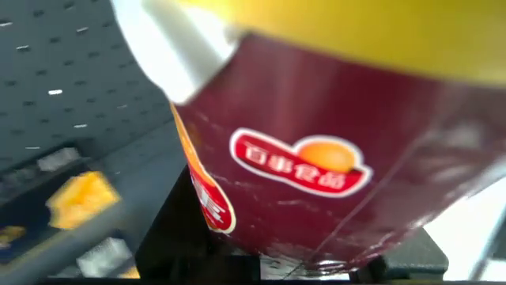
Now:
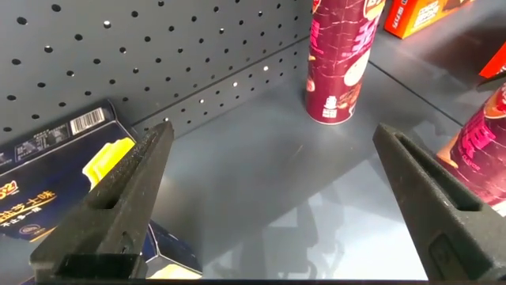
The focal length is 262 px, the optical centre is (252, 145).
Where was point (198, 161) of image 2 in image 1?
[154, 187]
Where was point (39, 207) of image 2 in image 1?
[2, 244]
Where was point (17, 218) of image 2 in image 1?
out of view
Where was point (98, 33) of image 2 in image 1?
[72, 89]
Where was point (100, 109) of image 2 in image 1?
[68, 149]
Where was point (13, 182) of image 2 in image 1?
out of view
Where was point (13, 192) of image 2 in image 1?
out of view
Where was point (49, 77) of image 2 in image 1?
[24, 126]
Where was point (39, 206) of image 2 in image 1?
[3, 243]
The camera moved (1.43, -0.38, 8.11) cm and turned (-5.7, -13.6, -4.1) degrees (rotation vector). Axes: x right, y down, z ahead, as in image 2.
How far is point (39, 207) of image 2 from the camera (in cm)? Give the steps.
Match in image 1: (2, 244)
Lens distortion: small
With the camera's turn undone = (2, 244) rotated by (5.7, 13.6, 4.1) degrees = (101, 189)
Parallax in x = 101 - 39 = 62 px
Pixels from centre = 101 - 252 = -151 px
Depth = (focal length · move right - pixels from centre · move ahead) / parallax = (262 · 1.43 - (-151) · 8.11) / 62 = (374.66 - (-1224.61)) / 62 = 1599.27 / 62 = 25.8 cm
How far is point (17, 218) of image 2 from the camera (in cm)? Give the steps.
Match in image 1: out of view, so can't triangulate
Estimated depth ≈ 25.1 cm
